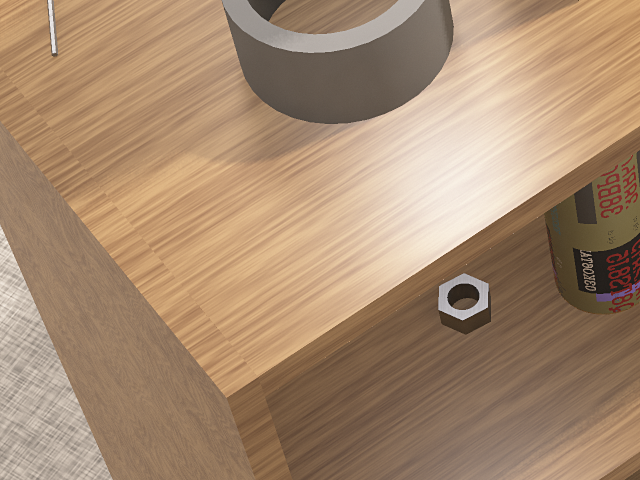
* **camera range to the spot at pixel [365, 338]:** 1.35m
* **camera range to the nut near [459, 292]:** 1.35m
* **camera range to the spot at pixel [576, 429]:** 1.30m
* **camera range to the spot at pixel [458, 464]:** 1.30m
* **camera range to the spot at pixel [124, 469]:** 1.48m
* **camera range to the spot at pixel [231, 42]:** 1.16m
